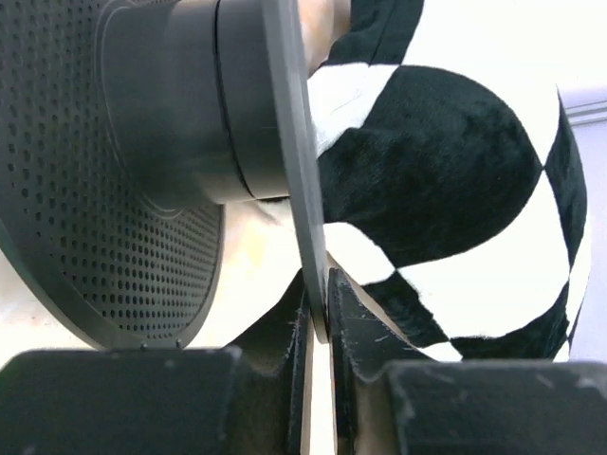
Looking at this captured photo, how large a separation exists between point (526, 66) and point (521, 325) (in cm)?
24.8

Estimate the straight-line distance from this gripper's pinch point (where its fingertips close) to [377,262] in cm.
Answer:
20.0

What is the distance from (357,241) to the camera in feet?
1.05

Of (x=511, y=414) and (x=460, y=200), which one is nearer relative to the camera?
(x=511, y=414)

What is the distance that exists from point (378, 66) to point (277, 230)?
0.15m

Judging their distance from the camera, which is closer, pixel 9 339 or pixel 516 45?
pixel 9 339

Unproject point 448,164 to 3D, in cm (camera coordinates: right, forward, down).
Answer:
(9.7, 27.0, -4.2)

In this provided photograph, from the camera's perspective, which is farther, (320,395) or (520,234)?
(320,395)

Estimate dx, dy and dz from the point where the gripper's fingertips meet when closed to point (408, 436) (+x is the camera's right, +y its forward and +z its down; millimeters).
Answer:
(2, -117, -3)

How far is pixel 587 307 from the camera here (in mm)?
682

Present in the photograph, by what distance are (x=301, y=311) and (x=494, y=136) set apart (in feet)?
0.79

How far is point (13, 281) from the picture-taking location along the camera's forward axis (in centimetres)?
17.6

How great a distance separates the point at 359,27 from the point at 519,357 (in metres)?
0.39

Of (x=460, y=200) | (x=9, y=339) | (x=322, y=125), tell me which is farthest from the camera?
(x=460, y=200)

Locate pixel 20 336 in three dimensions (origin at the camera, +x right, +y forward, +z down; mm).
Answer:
(-119, 177, 46)

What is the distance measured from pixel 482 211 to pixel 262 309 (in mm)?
178

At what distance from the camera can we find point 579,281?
462 millimetres

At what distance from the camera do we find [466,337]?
432 mm

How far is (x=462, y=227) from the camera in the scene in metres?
0.30

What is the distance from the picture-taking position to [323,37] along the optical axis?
1.232 feet

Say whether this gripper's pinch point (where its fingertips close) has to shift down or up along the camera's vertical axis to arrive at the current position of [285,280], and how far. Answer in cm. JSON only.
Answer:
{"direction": "down", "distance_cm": 2.2}

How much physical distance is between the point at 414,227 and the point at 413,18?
6.97 inches

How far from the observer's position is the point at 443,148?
0.27 m

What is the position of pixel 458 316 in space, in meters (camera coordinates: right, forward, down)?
(0.154, 0.399, 0.088)

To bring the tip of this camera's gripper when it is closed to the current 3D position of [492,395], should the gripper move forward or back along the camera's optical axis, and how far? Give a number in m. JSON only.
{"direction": "back", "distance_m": 0.117}

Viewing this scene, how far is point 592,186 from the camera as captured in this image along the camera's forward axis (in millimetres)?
712

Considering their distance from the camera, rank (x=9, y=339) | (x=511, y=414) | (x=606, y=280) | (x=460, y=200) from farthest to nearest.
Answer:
(x=606, y=280)
(x=460, y=200)
(x=9, y=339)
(x=511, y=414)
